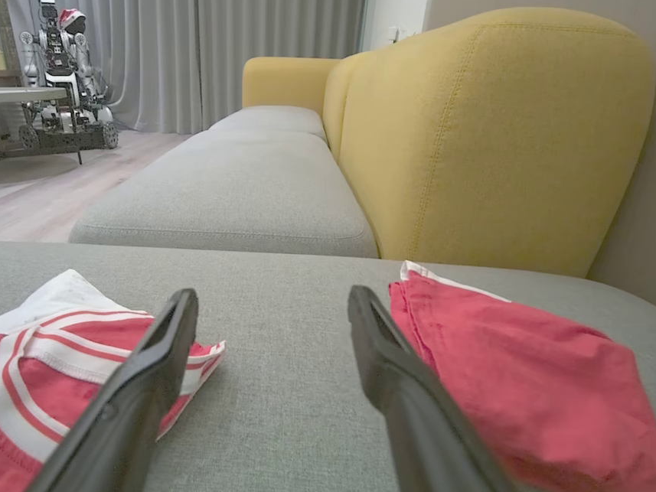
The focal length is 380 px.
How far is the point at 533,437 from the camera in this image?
210mm

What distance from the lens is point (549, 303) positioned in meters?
0.44

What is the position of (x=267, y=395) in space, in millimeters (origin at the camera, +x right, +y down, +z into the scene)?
(-40, 100, 251)

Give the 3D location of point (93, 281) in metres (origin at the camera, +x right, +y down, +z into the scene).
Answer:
(-0.236, 0.037, 0.353)

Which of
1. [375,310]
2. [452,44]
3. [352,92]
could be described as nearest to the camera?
[375,310]

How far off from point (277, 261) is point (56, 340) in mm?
259

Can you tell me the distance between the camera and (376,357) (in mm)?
89

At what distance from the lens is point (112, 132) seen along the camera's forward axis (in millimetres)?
2678

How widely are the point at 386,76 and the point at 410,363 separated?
815 millimetres

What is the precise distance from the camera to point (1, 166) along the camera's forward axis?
2052mm

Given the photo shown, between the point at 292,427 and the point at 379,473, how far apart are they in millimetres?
54

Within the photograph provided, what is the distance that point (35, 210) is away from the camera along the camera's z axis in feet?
4.79

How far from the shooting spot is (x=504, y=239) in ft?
1.87

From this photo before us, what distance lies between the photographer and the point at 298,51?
10.894 feet

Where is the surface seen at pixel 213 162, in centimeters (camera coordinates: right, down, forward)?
(-27.0, -19.9, 87.3)

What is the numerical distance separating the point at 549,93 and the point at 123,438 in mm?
566

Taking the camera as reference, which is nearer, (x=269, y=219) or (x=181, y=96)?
(x=269, y=219)

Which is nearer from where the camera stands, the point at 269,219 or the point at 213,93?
the point at 269,219

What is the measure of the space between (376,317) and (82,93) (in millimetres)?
3096

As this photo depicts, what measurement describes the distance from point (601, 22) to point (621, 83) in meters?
0.08

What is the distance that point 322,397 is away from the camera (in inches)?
10.12

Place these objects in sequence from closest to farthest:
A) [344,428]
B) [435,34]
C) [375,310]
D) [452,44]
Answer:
[375,310] < [344,428] < [452,44] < [435,34]
